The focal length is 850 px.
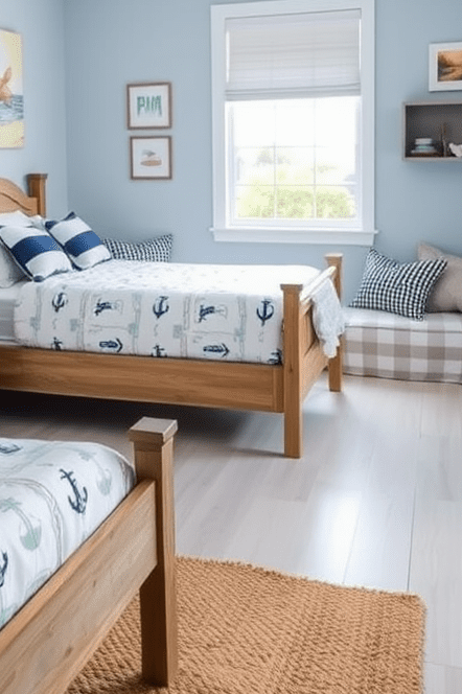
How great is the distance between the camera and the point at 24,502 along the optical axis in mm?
1731

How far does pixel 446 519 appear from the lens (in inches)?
126

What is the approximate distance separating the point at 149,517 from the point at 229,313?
1845 mm

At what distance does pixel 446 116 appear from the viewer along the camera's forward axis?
5.15 metres

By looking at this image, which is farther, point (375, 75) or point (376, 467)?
point (375, 75)

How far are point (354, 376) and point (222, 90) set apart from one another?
6.60 ft

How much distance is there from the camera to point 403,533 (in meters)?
3.08

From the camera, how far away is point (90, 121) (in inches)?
223

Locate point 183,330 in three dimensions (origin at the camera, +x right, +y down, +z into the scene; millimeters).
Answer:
(-222, -84, 3921)

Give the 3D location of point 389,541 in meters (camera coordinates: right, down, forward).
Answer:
(0.52, 0.63, 3.02)

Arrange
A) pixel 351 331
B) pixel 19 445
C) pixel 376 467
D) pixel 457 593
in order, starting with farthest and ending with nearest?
pixel 351 331, pixel 376 467, pixel 457 593, pixel 19 445

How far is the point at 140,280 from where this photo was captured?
4319 millimetres

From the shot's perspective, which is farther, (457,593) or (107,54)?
(107,54)

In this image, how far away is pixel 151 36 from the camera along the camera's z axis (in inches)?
214

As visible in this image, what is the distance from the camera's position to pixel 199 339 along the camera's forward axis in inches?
154

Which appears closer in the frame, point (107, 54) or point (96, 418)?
point (96, 418)

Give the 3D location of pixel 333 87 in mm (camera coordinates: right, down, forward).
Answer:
(649, -1641, 5254)

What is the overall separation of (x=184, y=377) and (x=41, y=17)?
2803mm

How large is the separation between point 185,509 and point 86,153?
3209mm

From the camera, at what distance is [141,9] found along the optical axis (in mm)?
5409

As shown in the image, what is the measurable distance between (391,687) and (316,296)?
2.13 metres

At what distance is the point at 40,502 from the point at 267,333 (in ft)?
7.09

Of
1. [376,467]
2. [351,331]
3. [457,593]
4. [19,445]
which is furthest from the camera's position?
[351,331]
